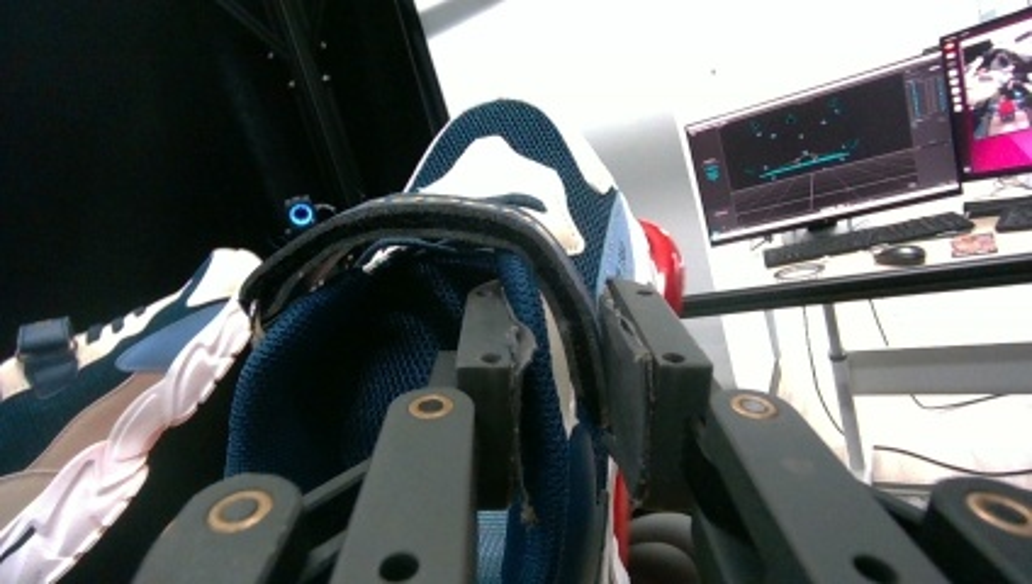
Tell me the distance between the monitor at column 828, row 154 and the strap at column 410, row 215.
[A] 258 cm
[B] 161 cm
B
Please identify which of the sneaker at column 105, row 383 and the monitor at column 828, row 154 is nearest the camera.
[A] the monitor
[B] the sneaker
B
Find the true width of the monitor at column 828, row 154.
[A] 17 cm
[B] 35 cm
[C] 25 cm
B
